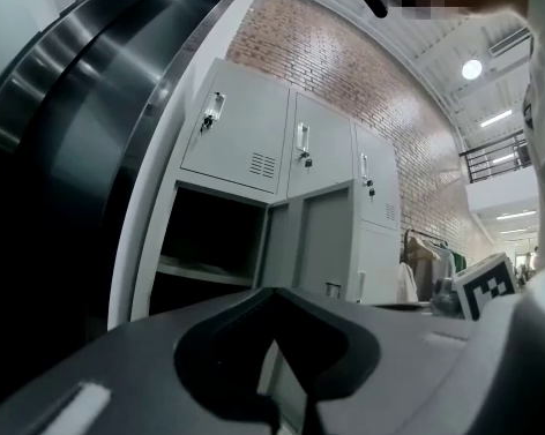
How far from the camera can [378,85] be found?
4.438ft

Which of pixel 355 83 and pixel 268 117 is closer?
pixel 268 117

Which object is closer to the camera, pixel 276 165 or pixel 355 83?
pixel 276 165

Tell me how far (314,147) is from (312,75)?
1.003m

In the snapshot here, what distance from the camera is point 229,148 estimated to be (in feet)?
1.363

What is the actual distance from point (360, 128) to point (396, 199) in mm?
326

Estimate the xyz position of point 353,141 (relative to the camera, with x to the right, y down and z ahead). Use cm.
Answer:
(31.7, -28.4, 61.0)

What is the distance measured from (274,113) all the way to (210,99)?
0.645 feet

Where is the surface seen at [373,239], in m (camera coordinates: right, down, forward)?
(0.352, 0.079, 0.578)

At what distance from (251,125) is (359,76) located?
159.3cm

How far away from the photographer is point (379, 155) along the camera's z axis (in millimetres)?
663

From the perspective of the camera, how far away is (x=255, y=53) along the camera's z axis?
0.935 m

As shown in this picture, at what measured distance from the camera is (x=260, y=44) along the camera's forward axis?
37.91 inches

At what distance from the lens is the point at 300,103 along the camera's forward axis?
0.537 metres

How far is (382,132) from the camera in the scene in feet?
4.066

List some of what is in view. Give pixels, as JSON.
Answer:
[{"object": "door", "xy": [321, 239]}]

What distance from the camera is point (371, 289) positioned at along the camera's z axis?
552 millimetres
